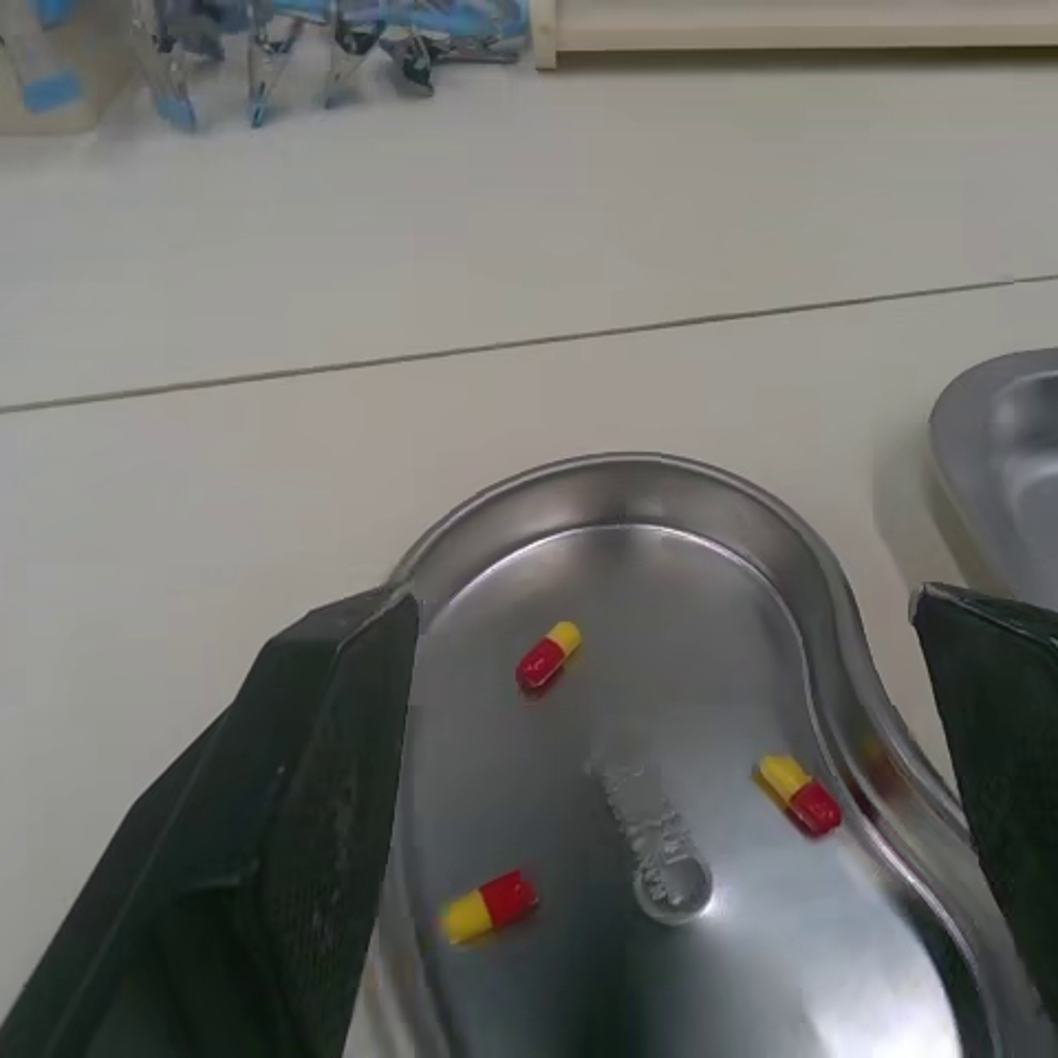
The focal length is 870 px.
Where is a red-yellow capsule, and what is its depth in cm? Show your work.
Pixel: (790, 783)
Opposite edges: (763, 757), (833, 827)
Apparent size = √((833 − 763)² + (827 − 757)²) = 99 px
Real size ≈ 2.0 cm
Depth = focal length × real size / apparent size = 870 × 2.0 / 99 = 17.6 cm
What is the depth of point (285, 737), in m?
0.066
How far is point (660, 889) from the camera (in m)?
0.174
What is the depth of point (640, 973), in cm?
16.3
